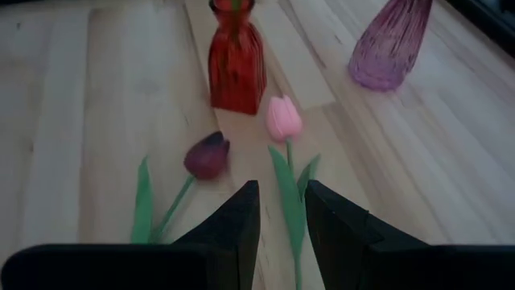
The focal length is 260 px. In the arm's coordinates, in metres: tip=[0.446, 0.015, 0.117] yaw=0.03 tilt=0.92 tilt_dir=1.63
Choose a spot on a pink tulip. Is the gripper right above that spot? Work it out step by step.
Pink tulip: at (283, 118)
Going straight down, the gripper lands at: (276, 248)
Error right in the picture ≈ 0.009 m
Error up in the picture ≈ 0.114 m
Picture right, in the arm's axes = (cos(yaw), sin(yaw)) = (cos(0.03), sin(0.03)) = (1.000, 0.030)
Picture up, in the arm's axes = (-sin(yaw), cos(yaw)) = (-0.030, 1.000)
Move = error right * picture right + error up * picture up = 0.009 * (1.000, 0.030) + 0.114 * (-0.030, 1.000) = (0.006, 0.114) m
Goal = tip + move = (0.446, 0.015) + (0.006, 0.114) = (0.452, 0.129) m
Distance to move = sqrt(0.006^2 + 0.114^2) = 0.114 m
Lined up (within 0.02 m)? 0.114 >= 0.02, so no
